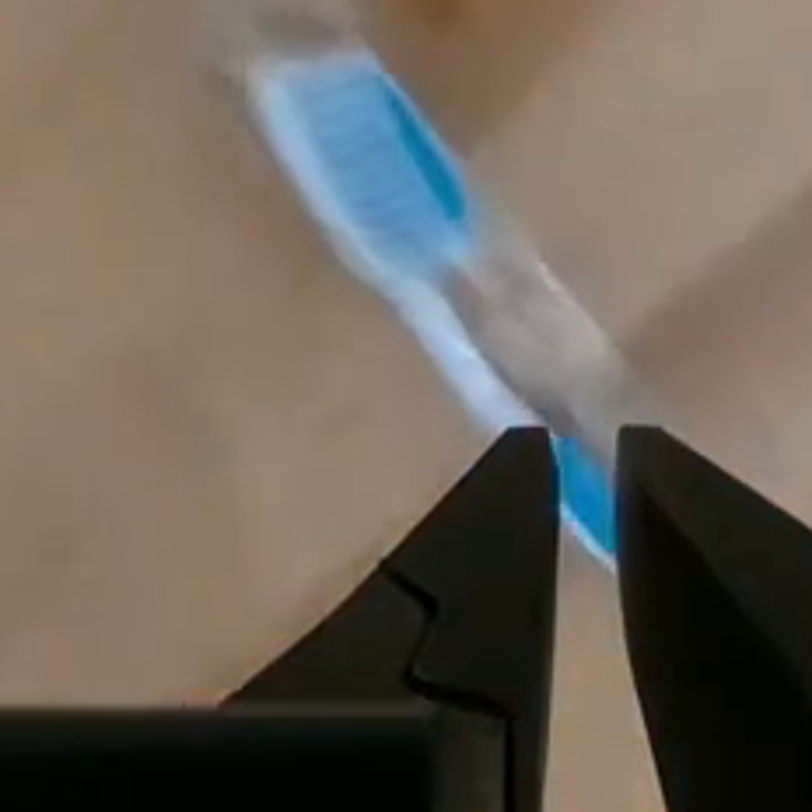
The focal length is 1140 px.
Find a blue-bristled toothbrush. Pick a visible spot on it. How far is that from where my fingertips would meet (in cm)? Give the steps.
Where the fingertips would meet: pixel (579, 464), depth ≈ 11.0 cm
Blue-bristled toothbrush: pixel (523, 358), depth ≈ 15.7 cm
Forward = object depth − fingertip depth = 15.7 − 11.0 = 4.7 cm
Right of the fingertips ≈ -0.3 cm
Down from the fingertips ≈ -0.6 cm
Total distance = √(forward² + right² + down²) = √(4.7² + (-0.3)² + (-0.6)²) = 4.7 cm
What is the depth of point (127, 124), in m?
0.135
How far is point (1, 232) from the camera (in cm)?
13.7
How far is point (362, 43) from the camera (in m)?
0.137
